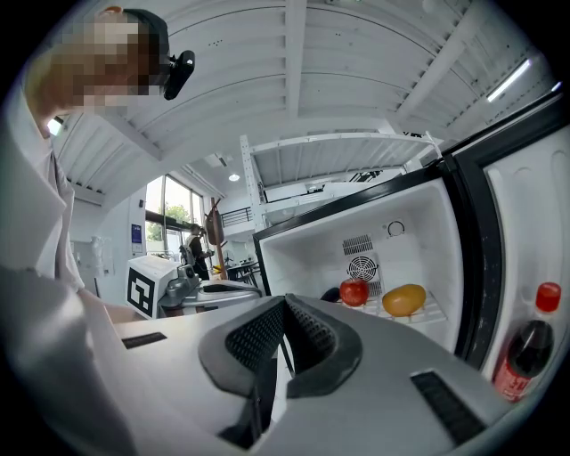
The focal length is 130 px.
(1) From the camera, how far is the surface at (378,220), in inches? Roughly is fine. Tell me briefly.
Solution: The surface at (378,220) appears at a camera distance of 13in.
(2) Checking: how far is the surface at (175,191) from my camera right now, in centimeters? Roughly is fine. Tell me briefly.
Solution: The estimated depth of the surface at (175,191) from the camera is 410cm.
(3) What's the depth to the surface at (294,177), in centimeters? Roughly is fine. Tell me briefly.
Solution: Measured from the camera, the surface at (294,177) is 130cm away.
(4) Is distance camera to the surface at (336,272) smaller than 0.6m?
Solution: Yep.
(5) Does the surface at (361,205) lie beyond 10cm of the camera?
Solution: Yep.
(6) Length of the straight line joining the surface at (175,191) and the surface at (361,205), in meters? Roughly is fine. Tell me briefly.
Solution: Going straight from the surface at (175,191) to the surface at (361,205) covers 5.90m.
